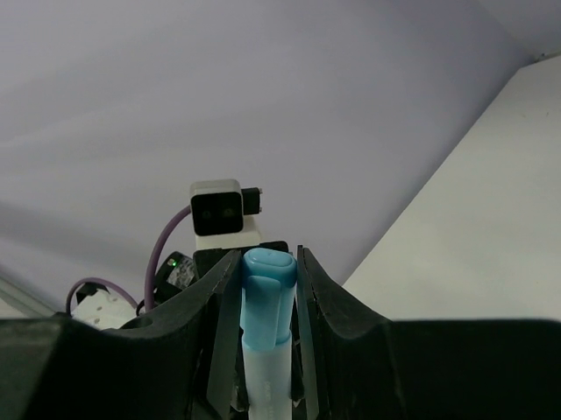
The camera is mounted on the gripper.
1. Pick the nearer of the surface at column 183, row 119 and the surface at column 493, row 234. Format: JSON
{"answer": "surface at column 493, row 234"}
2. Camera distance of the surface at column 436, row 301, in mm? Format: JSON
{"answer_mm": 453}
3. Camera-to-surface at column 156, row 80 range, in mm? Format: JSON
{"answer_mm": 638}
